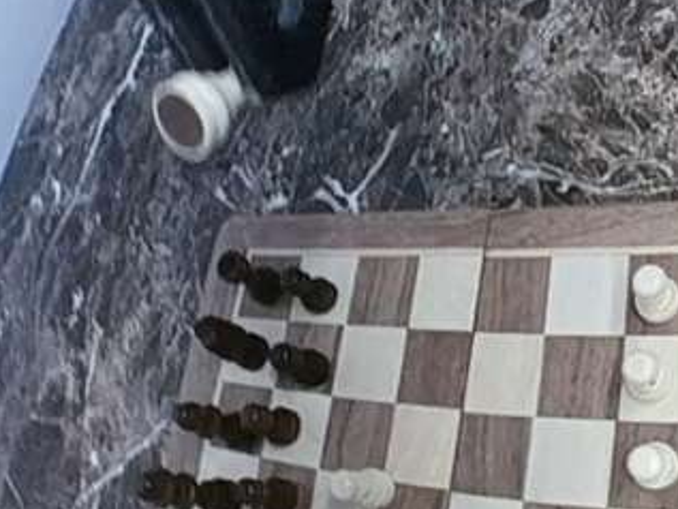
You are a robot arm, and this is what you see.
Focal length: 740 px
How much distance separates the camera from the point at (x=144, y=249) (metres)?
0.442m
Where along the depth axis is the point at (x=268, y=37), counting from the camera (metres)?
0.146m
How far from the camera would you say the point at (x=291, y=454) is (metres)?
0.299m
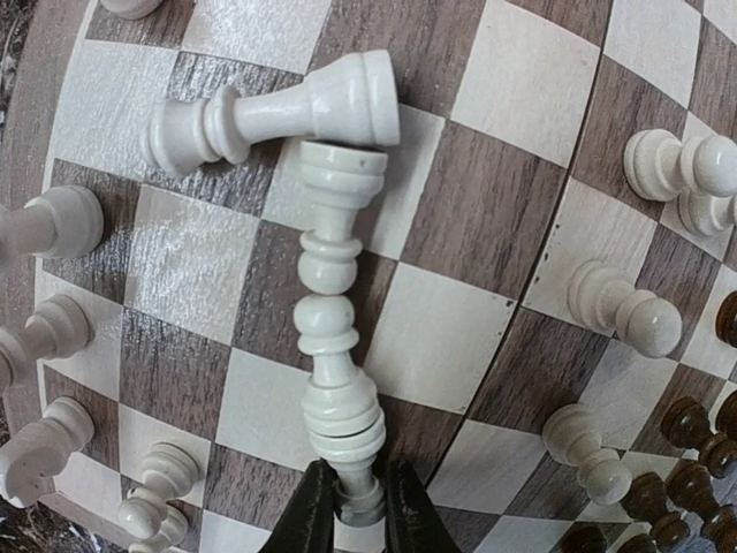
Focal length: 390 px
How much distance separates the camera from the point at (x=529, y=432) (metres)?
0.091m
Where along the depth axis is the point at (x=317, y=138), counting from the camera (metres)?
0.066m
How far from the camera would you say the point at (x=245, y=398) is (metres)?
0.090m
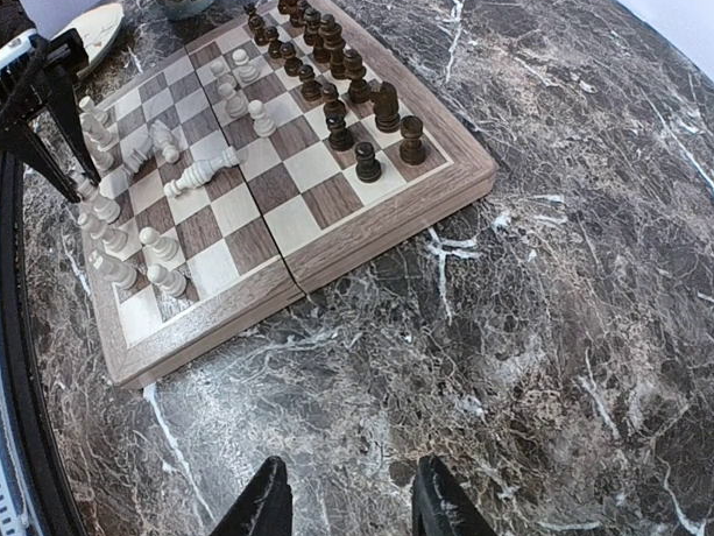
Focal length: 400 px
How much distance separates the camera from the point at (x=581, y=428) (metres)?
0.199m
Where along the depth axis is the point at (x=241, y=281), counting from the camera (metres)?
0.233m
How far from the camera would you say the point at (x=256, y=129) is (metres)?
0.264m
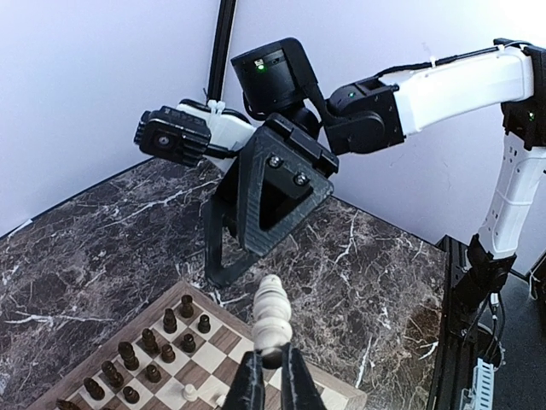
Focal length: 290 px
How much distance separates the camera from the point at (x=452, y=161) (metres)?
0.566m
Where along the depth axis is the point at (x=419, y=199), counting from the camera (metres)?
0.646m
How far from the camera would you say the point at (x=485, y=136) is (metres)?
0.501m
